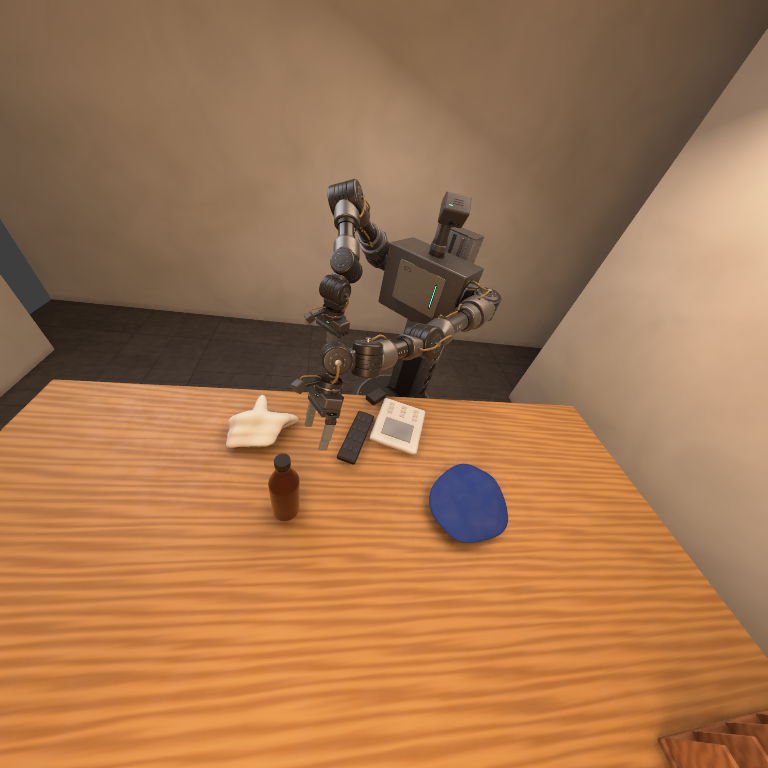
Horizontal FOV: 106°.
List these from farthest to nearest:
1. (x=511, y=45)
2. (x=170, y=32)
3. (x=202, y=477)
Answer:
(x=511, y=45)
(x=170, y=32)
(x=202, y=477)

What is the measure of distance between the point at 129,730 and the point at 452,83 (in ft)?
8.74

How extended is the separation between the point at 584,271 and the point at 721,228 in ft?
4.90

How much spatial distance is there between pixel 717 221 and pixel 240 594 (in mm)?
2087

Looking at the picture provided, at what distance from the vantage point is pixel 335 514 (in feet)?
2.45

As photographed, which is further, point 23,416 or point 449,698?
point 23,416

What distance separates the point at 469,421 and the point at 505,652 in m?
0.64

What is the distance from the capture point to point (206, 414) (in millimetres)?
885

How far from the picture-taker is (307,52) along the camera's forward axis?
1.50 meters

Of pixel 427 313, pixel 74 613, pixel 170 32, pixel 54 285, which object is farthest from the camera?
pixel 54 285

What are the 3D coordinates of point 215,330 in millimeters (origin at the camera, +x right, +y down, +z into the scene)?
(-1354, -430, 2312)

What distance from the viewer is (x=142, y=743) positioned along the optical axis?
1.458 feet

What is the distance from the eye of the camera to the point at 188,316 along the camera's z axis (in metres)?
2.37

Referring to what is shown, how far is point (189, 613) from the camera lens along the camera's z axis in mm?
559

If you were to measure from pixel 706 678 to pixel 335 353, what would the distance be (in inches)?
43.65

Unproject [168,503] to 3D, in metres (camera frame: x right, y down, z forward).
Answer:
(-0.516, 0.286, 0.689)

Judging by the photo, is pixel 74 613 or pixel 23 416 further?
pixel 23 416

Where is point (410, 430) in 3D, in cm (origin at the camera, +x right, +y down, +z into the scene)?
(8.9, 15.6, 96.8)

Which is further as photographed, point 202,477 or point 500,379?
point 500,379

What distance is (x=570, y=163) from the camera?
77.77 inches

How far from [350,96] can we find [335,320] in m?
1.60

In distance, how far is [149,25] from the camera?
138.2cm

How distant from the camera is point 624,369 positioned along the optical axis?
1513 millimetres
